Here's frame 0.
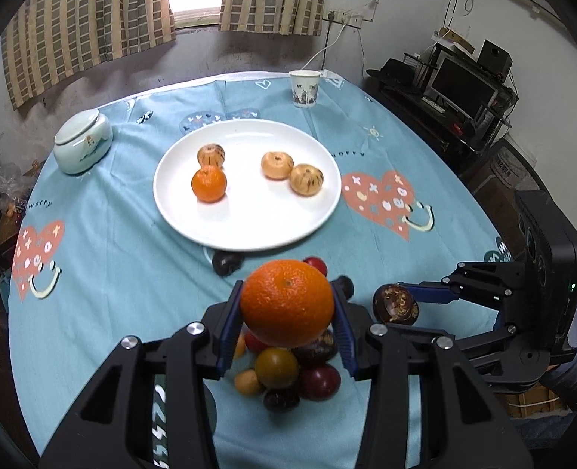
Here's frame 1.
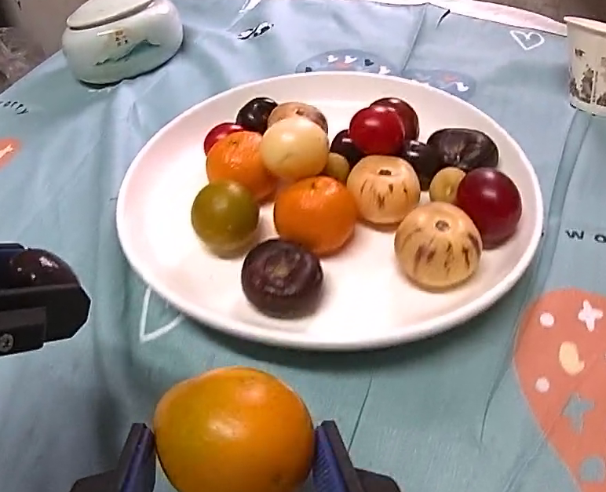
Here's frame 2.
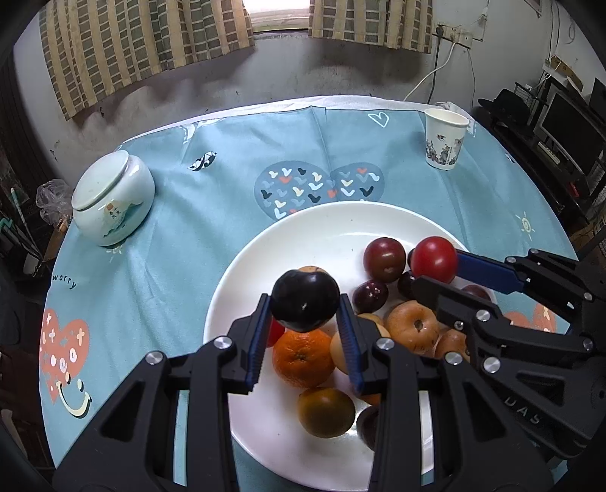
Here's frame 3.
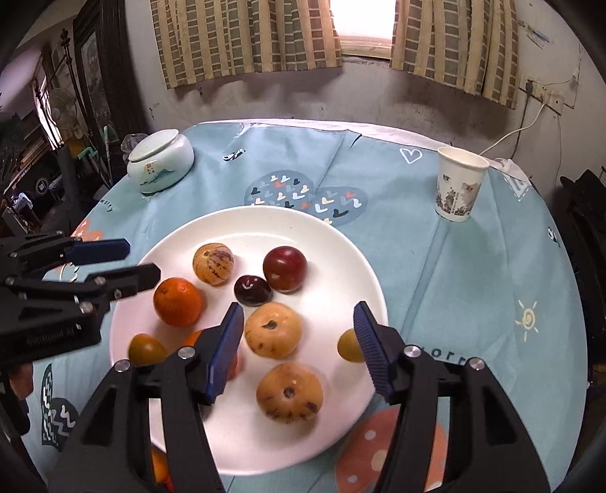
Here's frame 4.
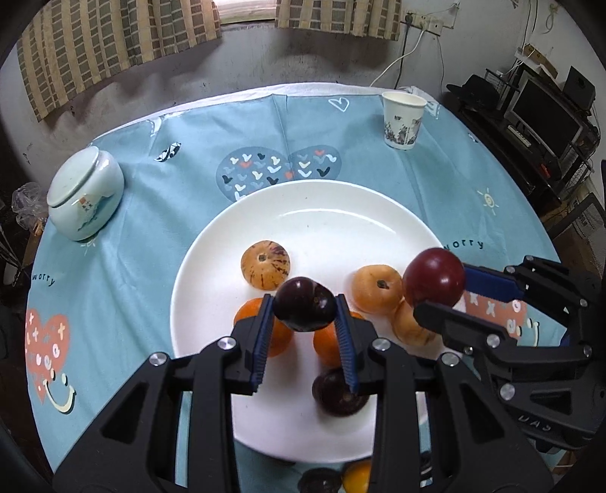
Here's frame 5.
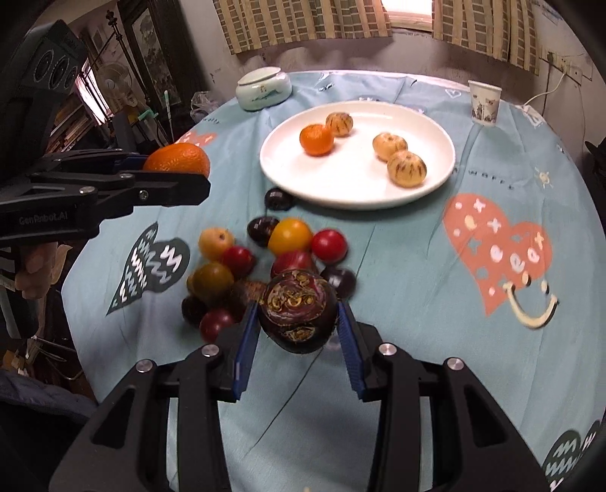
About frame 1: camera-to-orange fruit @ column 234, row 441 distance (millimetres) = 97
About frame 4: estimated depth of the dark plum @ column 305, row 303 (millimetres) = 105
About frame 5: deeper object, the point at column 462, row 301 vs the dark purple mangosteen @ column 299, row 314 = point at column 462, row 301
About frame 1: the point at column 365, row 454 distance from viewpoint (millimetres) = 195
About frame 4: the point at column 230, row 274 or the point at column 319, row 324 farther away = point at column 230, row 274
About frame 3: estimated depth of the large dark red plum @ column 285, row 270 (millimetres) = 191
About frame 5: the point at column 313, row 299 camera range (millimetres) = 109
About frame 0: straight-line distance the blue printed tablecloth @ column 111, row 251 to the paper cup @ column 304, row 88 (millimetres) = 477
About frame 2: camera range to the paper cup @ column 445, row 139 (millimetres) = 264
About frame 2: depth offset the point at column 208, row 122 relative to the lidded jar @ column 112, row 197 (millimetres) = 186
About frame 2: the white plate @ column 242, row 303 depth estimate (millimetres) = 185
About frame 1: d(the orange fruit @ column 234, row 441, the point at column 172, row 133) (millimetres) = 279
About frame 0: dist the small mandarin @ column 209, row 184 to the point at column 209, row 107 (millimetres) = 286
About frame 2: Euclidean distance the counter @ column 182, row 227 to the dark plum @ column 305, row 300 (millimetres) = 213
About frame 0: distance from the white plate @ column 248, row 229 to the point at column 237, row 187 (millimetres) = 70
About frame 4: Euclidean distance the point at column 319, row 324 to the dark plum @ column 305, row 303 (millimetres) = 13
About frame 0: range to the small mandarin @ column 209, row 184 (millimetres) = 263
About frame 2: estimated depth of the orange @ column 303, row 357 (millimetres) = 137
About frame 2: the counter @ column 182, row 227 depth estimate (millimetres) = 253
